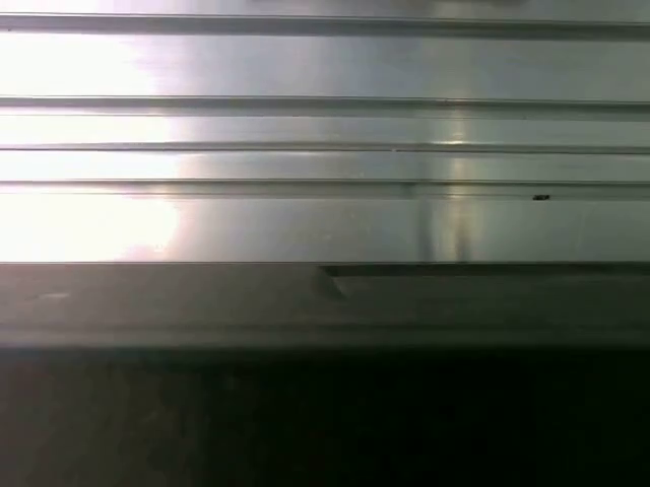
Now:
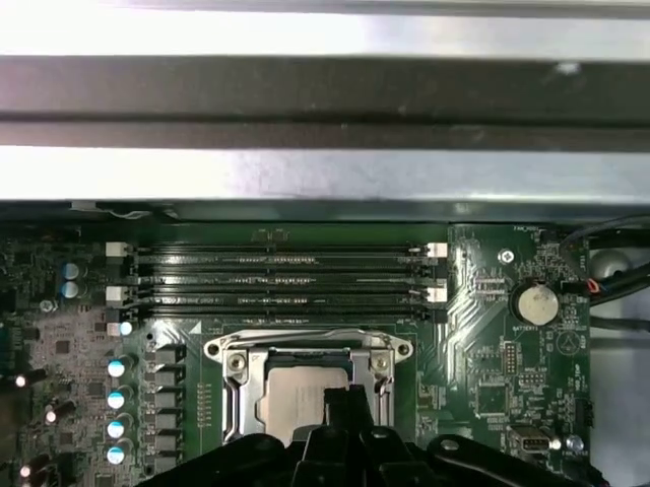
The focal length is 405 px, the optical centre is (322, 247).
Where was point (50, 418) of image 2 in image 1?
out of view
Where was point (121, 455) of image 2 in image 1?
out of view
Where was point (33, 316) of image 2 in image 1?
out of view
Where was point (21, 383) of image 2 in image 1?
out of view
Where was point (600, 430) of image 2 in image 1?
out of view
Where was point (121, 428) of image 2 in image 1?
out of view
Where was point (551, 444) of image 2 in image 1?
out of view
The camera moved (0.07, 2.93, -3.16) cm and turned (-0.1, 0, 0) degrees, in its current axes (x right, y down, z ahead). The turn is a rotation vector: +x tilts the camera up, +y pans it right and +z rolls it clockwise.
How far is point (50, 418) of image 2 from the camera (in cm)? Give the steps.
Same point in image 1: out of view, so can't triangulate
Estimated depth ≈ 18.5 cm
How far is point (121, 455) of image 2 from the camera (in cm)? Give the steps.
Same point in image 1: out of view, so can't triangulate
Estimated depth ≈ 18.9 cm
